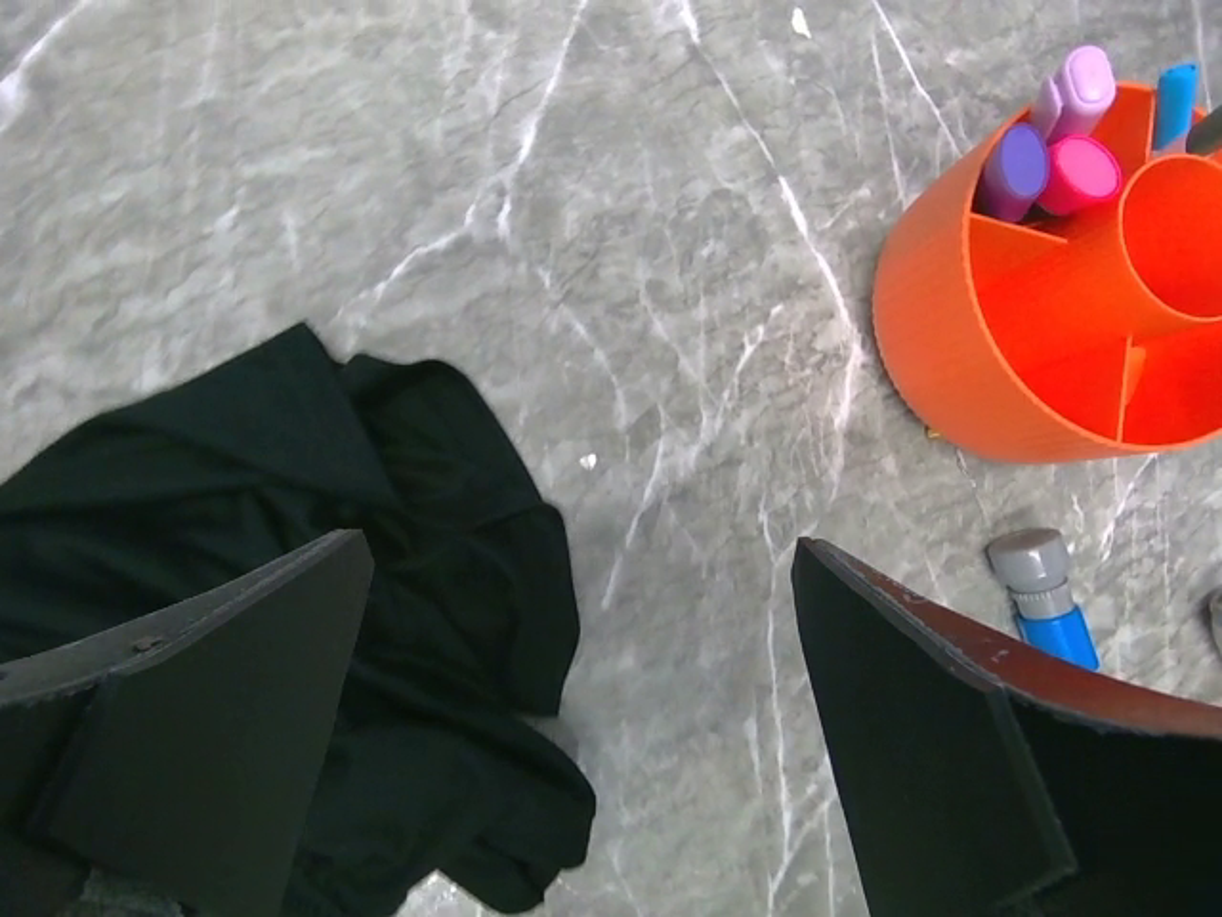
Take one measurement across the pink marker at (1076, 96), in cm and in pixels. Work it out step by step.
Actual size ≈ 2.2 cm
Edge pixels: (1053, 75), (1099, 118)
Size in the image = √((1099 − 1053)² + (118 − 75)²) = 63 px
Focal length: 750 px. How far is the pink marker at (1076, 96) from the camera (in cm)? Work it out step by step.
Depth = focal length × actual size / size in the image = 750 × 2.2 / 63 = 26.2 cm
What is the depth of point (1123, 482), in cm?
38.6
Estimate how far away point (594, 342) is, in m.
0.35
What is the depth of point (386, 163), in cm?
34.2
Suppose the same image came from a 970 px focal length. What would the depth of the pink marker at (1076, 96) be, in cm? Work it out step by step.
Depth = focal length × actual size / size in the image = 970 × 2.2 / 63 = 33.9 cm
